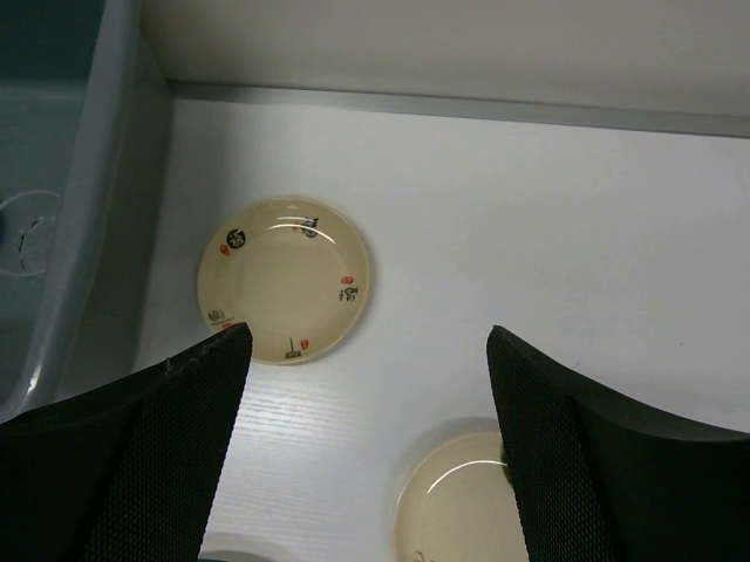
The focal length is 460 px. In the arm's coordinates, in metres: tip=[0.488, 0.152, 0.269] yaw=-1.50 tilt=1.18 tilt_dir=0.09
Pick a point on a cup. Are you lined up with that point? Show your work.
Cup: at (26, 232)
Where the gripper would land if lowered vertically: (388, 390)
Gap right in the image: about -0.338 m
Gap up in the image: about 0.138 m
Image right, in the arm's axes = (cos(yaw), sin(yaw)) = (cos(-1.50), sin(-1.50)) = (0.071, -0.997)
Image up, in the arm's axes = (-sin(yaw), cos(yaw)) = (0.997, 0.071)
Move = gap right * image right + gap up * image up = -0.338 * (0.071, -0.997) + 0.138 * (0.997, 0.071) = (0.114, 0.347) m
Target = tip + move = (0.488, 0.152) + (0.114, 0.347) = (0.602, 0.499) m
Distance to move = sqrt(0.114^2 + 0.347^2) = 0.365 m
Lined up (within 0.02 m)? 0.365 >= 0.02, so no
